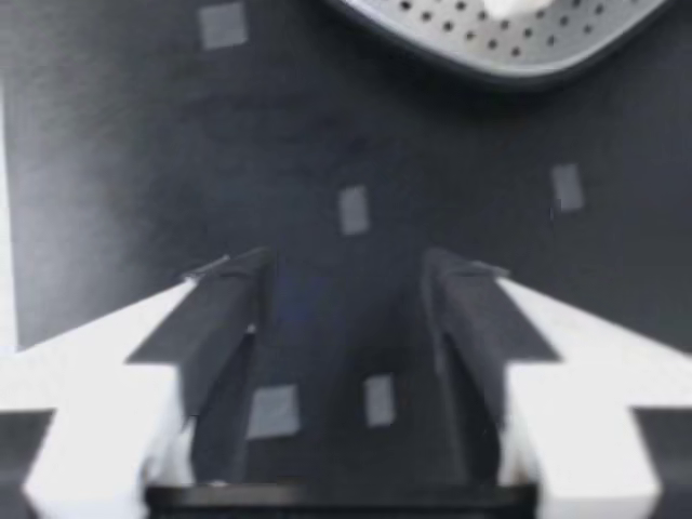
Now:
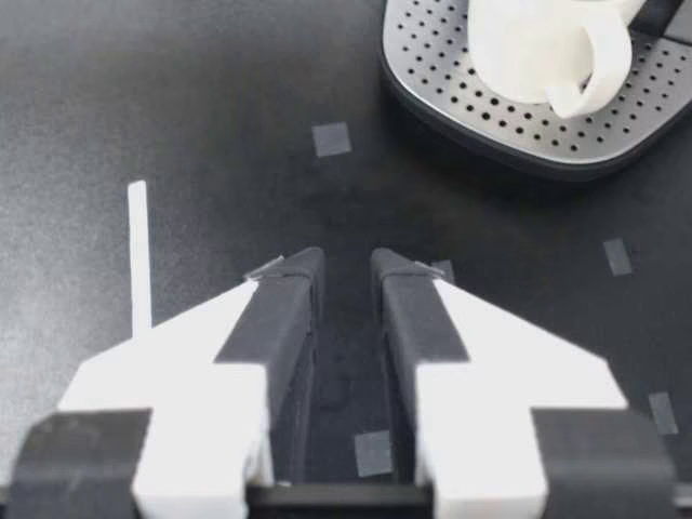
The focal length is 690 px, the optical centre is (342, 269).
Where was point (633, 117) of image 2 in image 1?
[599, 10]
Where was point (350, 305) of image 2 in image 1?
[241, 240]
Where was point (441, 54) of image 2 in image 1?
out of view
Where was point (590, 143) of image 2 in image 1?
[539, 45]
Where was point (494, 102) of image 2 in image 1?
out of view
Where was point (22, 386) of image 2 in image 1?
out of view
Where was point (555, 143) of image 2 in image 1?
[495, 43]
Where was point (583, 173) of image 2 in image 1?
[529, 84]
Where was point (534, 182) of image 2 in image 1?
[475, 87]
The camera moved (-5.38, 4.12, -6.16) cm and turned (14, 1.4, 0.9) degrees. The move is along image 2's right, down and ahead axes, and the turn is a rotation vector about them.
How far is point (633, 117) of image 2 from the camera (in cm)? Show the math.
Same point in image 1: (599, 10)
Lens distortion: small
Corrected for the turn = (599, 10) rotated by (-14, -1.4, -0.9) degrees = (563, 187)
Disparity in x = 563 − 633 = -70 px
Pixels from centre = 563 − 342 = 221 px
Depth = (focal length × move right − pixels from centre × move ahead) / disparity = (690 × (-5.38) − 221 × (-6.16)) / (-70) = (-3712.2 − (-1361.36)) / (-70) = -2350.84 / (-70) = 33.6 cm
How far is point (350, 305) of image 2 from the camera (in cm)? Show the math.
Same point in image 1: (241, 240)
Lens distortion: small
Corrected for the turn = (241, 240) rotated by (-14, -1.4, -0.9) degrees = (222, 413)
Disparity in x = 222 − 350 = -128 px
Pixels from centre = 222 − 342 = -120 px
Depth = (focal length × move right − pixels from centre × move ahead) / disparity = (690 × (-5.38) − (-120) × (-6.16)) / (-128) = (-3712.2 − 739.2) / (-128) = -4451.4 / (-128) = 34.8 cm
